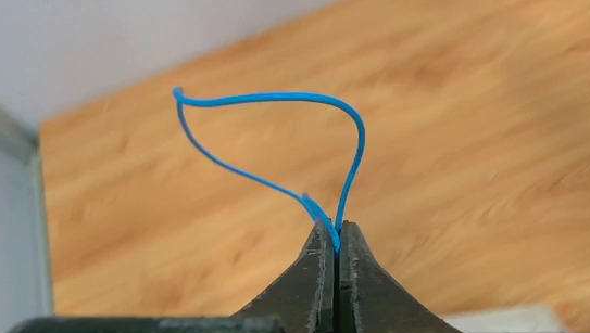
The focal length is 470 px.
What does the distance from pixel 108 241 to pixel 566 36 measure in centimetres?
51.9

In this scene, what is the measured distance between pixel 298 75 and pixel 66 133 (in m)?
0.274

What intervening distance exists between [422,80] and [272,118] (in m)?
0.165

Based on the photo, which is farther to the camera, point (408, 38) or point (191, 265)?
point (408, 38)

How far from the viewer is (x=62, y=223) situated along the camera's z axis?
0.504 metres

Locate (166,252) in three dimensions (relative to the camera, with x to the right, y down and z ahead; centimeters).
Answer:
(-12.1, 8.2, 46.1)

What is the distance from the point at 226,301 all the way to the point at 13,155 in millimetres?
335

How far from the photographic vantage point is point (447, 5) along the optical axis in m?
0.534

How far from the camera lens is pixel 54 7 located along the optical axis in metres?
0.484

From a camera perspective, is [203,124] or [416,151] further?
[203,124]

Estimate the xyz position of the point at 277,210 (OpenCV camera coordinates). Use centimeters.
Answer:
(-1.5, 4.3, 45.4)

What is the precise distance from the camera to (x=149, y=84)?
22.70 inches

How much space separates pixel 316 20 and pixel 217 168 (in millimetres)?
220

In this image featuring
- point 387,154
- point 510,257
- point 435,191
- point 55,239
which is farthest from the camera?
point 55,239

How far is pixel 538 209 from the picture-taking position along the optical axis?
0.395 m

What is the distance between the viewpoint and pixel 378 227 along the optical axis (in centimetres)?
42.3

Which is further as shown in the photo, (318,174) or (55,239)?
(55,239)

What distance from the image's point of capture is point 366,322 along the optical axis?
0.072 meters

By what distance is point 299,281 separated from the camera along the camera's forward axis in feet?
0.311

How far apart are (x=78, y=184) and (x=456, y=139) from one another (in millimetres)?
399

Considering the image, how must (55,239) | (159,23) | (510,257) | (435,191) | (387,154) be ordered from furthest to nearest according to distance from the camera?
(159,23) > (55,239) > (387,154) > (435,191) > (510,257)

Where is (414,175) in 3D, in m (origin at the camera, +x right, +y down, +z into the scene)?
(0.114, 0.008, 0.439)

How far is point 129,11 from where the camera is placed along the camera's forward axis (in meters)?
0.511
